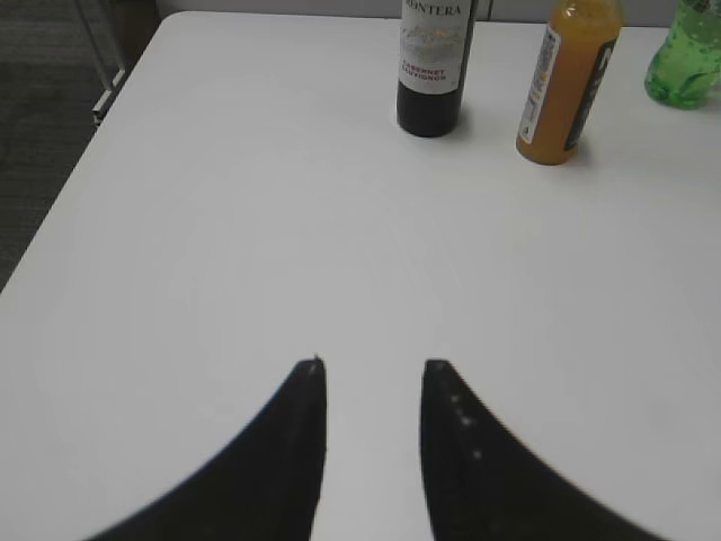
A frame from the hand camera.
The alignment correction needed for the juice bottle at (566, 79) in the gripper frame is 14.5 cm to the right and 5.0 cm up.
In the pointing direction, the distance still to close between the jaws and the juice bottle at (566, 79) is 33.1 cm.
